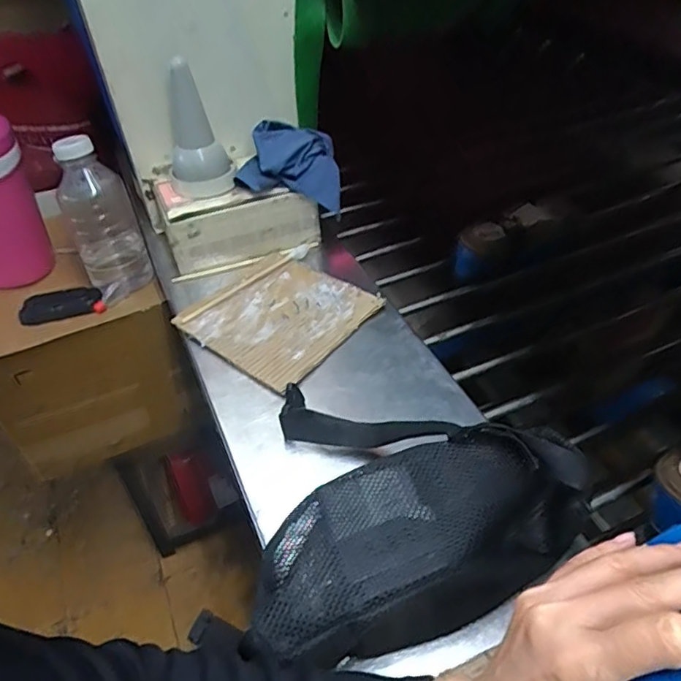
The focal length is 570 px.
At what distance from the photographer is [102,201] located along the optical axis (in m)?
0.798

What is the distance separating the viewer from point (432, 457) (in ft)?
1.432

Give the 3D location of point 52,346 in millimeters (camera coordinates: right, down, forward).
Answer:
(-406, 9, 803)

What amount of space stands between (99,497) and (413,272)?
105.0cm

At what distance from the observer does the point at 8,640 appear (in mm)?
239

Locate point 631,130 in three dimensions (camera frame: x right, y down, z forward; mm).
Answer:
(525, -379, 1029)

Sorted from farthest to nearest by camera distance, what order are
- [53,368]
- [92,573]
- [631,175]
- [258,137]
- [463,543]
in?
1. [92,573]
2. [631,175]
3. [53,368]
4. [258,137]
5. [463,543]

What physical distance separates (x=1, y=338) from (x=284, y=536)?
22.39 inches

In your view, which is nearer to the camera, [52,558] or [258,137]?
[258,137]

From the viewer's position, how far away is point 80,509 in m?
1.406

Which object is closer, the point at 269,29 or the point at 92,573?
the point at 269,29

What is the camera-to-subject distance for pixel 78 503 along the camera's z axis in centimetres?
142.5

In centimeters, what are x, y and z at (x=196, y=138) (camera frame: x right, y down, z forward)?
(-18.7, -26.3, 74.2)

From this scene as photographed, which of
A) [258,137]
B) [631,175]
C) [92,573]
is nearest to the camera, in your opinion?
[258,137]

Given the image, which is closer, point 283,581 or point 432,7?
point 283,581

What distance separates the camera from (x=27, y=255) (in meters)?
0.933

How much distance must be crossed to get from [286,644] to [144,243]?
0.675 m

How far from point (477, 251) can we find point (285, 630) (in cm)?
55.3

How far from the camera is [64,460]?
95.5cm

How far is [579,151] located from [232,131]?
58.1 cm

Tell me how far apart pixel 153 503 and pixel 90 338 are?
0.584 metres

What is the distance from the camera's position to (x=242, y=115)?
78.7 centimetres

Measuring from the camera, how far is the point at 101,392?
903mm
